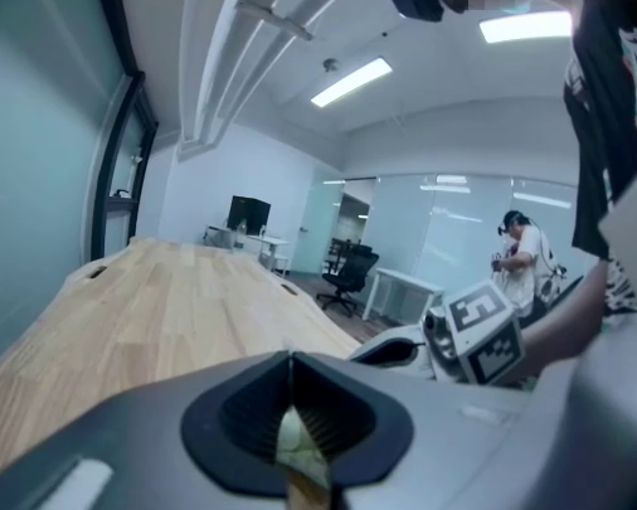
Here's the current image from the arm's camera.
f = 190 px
Query: Kindly provide the distance between point (130, 142) and point (400, 363). Report lengths in inches. Return JSON.
Result: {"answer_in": 84.7}
Query: What's the as-the-crow-flies distance from point (445, 359) to point (408, 351) in inches? Return JSON.
Result: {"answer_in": 2.2}
Query: Estimate the real-world distance between point (320, 131) and point (170, 195). Report lengths in inches. Return JSON.
Result: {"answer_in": 128.7}
Query: Which is farther out, point (320, 131) or point (130, 142)? Return JSON.
Result: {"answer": "point (320, 131)"}
Query: Need depth of point (445, 359) from the camera. Report lengths in inches. Return JSON.
Result: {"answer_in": 6.4}
